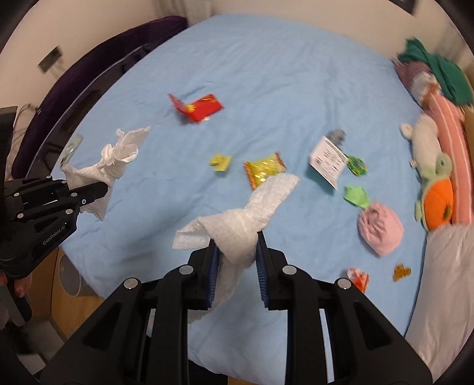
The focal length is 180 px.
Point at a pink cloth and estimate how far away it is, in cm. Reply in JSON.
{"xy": [381, 228], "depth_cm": 26.6}
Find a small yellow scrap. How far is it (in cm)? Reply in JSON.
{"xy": [220, 162], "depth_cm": 38.7}
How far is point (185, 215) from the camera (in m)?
0.367
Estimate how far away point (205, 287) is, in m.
0.067
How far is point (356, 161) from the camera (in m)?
0.373
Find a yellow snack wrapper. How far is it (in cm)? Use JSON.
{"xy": [264, 171], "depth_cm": 36.2}
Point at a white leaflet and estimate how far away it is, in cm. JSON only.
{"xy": [327, 160], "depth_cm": 37.3}
